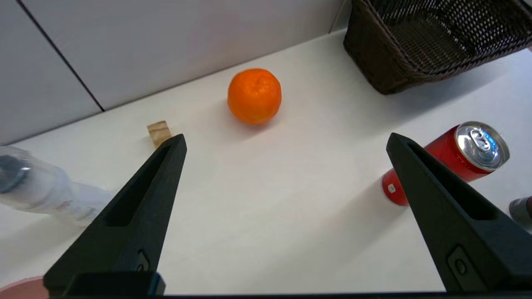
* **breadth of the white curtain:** no white curtain in view
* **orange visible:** yes
